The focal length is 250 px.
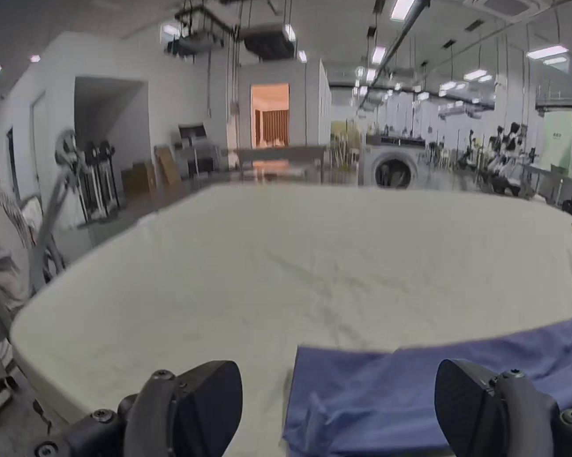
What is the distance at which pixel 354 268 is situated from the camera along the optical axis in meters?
0.456

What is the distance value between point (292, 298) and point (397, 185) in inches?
87.67

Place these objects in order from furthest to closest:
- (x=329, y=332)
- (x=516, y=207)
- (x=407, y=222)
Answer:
1. (x=516, y=207)
2. (x=407, y=222)
3. (x=329, y=332)

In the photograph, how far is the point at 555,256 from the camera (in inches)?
15.82

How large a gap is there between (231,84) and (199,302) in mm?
7307

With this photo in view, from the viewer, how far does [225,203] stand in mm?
934

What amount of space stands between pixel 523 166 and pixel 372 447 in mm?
6154

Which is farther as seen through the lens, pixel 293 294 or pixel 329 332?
pixel 293 294

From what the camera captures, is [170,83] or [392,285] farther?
[170,83]

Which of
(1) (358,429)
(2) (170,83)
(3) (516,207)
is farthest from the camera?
(2) (170,83)

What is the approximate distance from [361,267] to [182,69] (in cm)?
710.2

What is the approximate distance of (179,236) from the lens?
65.3cm

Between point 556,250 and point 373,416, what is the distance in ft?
2.501

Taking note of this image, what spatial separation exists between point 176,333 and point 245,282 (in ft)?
0.498

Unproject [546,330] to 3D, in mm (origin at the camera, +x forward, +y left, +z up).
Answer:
(216, -399, -156)

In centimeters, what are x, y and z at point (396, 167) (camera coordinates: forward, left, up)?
(218.7, -103.2, 60.2)

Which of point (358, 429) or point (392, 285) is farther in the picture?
point (392, 285)

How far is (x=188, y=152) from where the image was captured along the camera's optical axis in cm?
591.5

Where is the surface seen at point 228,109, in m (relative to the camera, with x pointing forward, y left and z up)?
(6.386, 1.673, 3.254)

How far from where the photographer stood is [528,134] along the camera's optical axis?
4434 millimetres

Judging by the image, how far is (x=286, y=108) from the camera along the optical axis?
269.73 inches

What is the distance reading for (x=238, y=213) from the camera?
2.678ft

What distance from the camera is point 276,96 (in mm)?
6798
